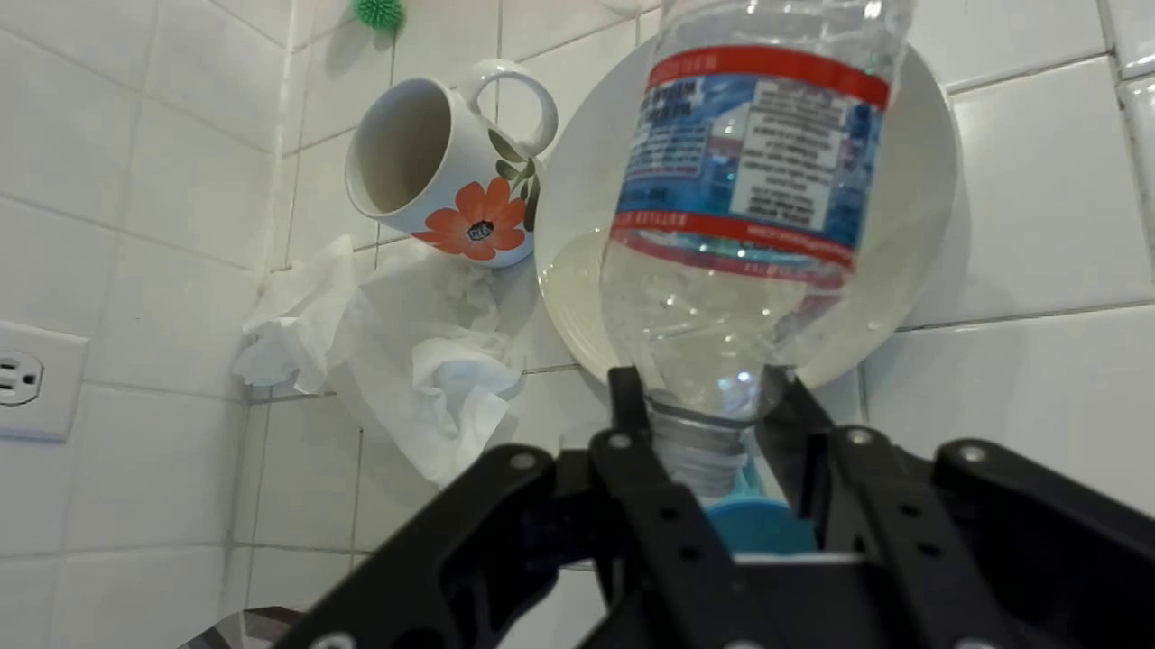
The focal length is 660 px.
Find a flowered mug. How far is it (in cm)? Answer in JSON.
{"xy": [443, 181], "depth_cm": 33.9}
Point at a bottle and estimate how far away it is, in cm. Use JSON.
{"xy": [735, 233], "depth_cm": 13.6}
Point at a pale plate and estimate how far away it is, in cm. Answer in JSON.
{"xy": [916, 192], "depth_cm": 28.4}
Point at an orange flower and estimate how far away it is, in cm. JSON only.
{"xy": [475, 231], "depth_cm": 37.5}
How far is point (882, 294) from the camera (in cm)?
28.3
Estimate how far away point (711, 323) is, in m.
0.144
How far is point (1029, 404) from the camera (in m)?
0.266
